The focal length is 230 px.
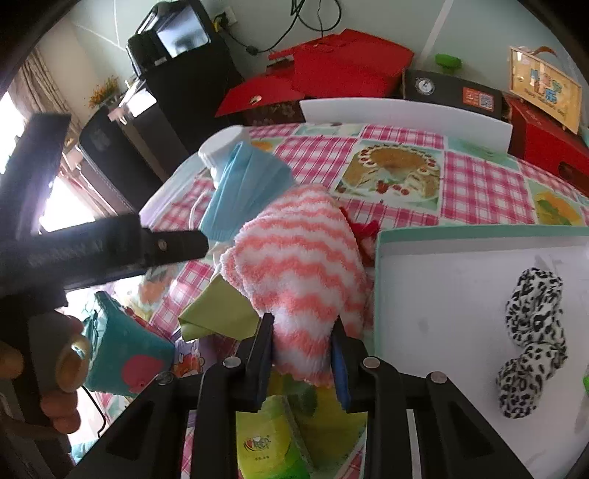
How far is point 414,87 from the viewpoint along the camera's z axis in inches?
9.87

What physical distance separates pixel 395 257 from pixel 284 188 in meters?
0.113

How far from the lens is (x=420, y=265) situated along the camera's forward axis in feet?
0.534

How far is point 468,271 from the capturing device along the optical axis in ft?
0.478

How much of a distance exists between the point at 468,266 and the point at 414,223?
0.216ft

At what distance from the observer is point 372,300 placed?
0.164 m

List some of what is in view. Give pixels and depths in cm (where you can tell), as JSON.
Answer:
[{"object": "pink-and-white fuzzy sock", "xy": [295, 258], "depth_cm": 11.2}, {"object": "white box", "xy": [379, 258], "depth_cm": 15.2}, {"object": "leopard-print scrunchie", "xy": [530, 332]}, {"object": "desk", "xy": [479, 184], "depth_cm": 18.8}, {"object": "blue face mask", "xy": [243, 184], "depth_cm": 17.8}, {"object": "green cloth", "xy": [217, 313], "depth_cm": 16.9}]

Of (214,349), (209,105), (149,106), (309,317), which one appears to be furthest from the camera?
(149,106)

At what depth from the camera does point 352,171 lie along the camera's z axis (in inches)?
9.98

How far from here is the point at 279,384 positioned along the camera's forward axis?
14.9 cm

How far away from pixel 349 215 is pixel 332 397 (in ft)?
0.542

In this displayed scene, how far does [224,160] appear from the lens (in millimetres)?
180

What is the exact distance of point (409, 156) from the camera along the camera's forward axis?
9.44 inches

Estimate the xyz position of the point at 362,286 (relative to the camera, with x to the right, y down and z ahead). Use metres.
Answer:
(0.038, 0.016, 0.131)

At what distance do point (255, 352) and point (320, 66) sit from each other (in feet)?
1.505

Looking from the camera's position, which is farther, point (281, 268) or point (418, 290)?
point (418, 290)

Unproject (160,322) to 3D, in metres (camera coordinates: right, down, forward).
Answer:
(-0.157, 0.071, 0.216)

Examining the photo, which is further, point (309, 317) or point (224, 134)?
point (224, 134)
